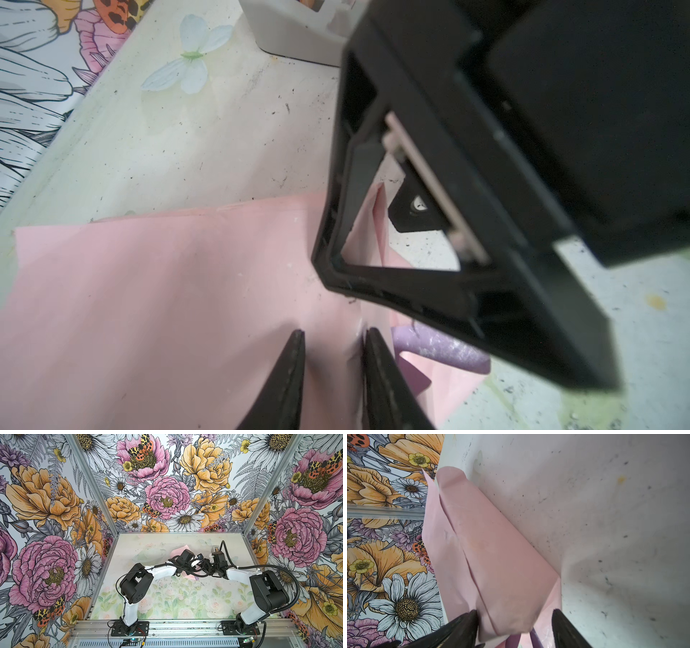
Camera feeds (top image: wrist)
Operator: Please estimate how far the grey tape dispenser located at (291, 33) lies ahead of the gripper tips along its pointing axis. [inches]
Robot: 7.7in
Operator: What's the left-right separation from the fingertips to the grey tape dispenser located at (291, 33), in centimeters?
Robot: left: 3.7cm
